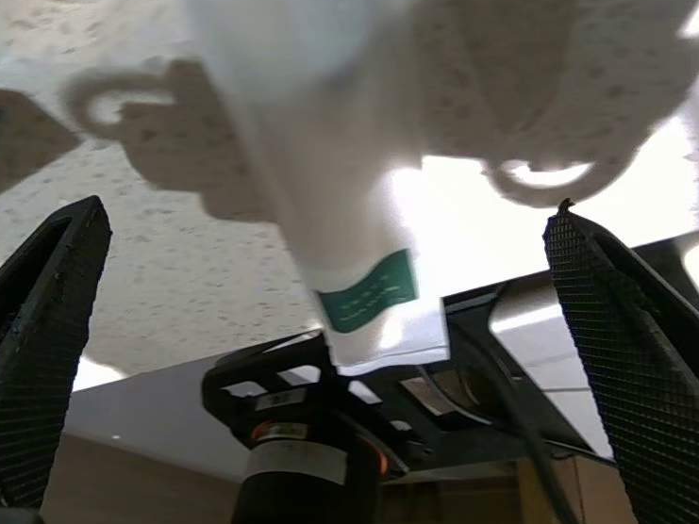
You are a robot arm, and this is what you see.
For this image, determine the depth of the green label located at (368, 294). -> 172mm
For this image, determine the depth of the surface at (44, 40). -> 115mm
For this image, determine the depth of the surface at (409, 520). -> 1766mm
For this image, determine the depth of the surface at (434, 220). -> 162mm
For this image, determine the depth of the surface at (660, 426). -> 91mm
